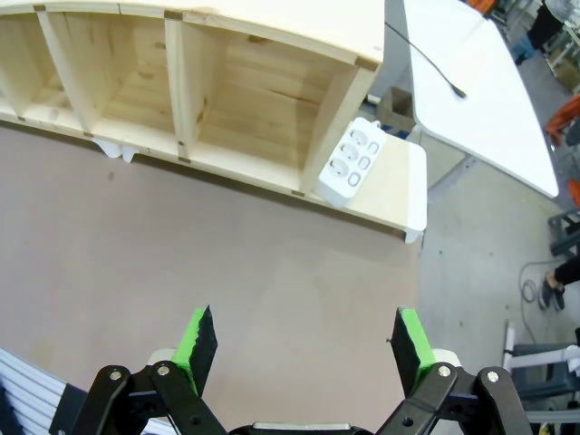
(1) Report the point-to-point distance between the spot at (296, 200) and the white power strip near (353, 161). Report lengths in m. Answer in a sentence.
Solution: They're about 0.125 m apart.
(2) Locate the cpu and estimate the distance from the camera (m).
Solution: The camera can't see the cpu from here.
